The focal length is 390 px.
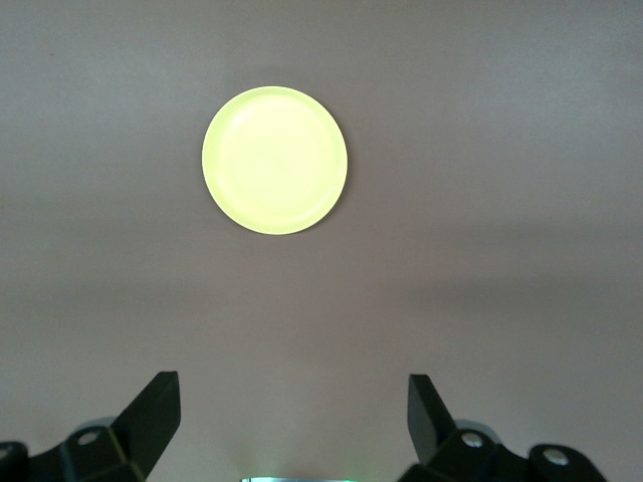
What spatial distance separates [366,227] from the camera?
521 mm

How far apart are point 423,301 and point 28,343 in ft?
1.951

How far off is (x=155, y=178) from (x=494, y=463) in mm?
518

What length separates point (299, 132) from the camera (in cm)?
49.0

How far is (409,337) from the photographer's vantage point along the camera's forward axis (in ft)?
1.822

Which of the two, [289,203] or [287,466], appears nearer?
[289,203]

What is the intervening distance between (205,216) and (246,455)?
0.390 meters

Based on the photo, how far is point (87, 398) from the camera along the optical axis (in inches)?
23.86

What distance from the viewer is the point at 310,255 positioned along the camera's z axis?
534 millimetres

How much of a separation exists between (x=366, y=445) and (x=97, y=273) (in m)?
0.478

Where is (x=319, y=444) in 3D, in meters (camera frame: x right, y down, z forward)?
(-0.006, 0.317, 0.607)

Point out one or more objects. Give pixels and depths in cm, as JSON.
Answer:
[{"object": "yellow plate", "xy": [273, 162], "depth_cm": 50.2}]

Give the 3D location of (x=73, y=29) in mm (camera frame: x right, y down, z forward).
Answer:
(-309, -264, 476)

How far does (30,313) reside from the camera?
0.574 m

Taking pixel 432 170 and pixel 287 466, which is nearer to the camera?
pixel 432 170

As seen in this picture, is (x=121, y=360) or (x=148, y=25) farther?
(x=121, y=360)

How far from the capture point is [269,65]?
47.7 cm

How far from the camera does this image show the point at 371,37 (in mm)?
464
